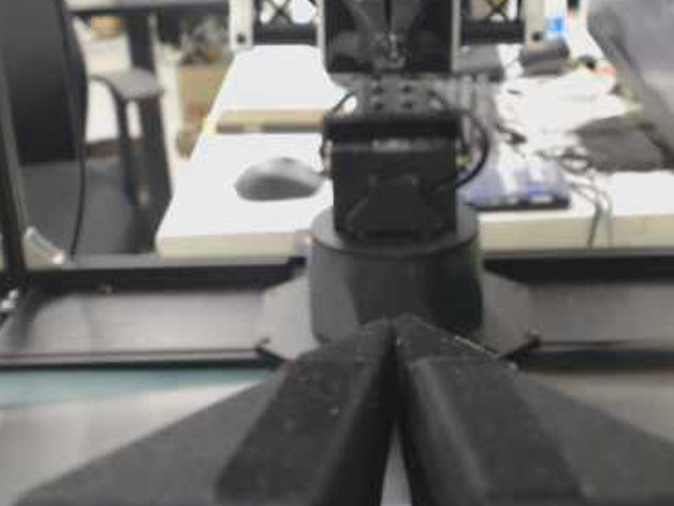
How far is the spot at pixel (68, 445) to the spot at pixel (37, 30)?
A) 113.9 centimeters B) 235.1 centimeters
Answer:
A
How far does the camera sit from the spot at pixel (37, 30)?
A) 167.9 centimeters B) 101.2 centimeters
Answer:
A
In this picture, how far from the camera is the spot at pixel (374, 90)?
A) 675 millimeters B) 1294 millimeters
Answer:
A
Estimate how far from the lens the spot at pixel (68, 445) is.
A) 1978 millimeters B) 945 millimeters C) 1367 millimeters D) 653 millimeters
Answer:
D
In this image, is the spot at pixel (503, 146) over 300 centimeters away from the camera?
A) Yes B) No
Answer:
B
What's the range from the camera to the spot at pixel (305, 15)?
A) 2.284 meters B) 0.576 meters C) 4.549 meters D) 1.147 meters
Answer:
B
